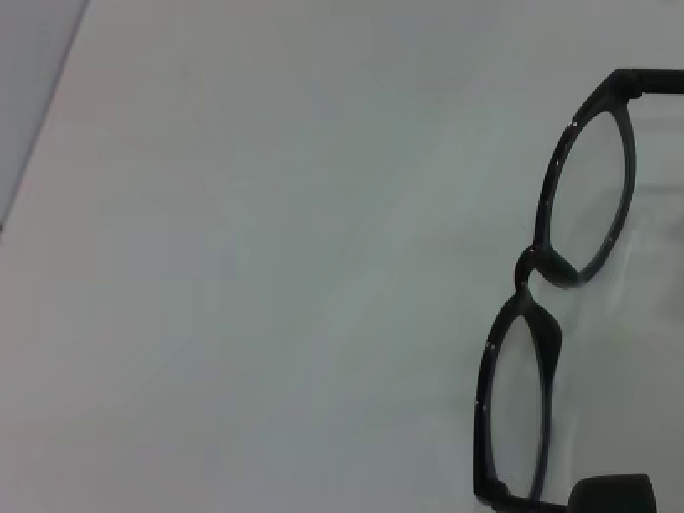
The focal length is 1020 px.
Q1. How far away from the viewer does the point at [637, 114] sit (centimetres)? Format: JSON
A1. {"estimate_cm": 37.4}

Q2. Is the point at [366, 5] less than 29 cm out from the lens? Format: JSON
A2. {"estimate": false}

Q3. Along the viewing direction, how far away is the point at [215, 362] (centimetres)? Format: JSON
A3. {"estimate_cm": 39.4}

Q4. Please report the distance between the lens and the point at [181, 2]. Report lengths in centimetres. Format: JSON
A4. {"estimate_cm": 54.7}

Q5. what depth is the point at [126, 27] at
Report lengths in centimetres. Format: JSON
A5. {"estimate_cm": 55.5}

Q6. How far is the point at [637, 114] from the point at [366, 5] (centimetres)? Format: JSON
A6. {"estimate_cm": 15.7}

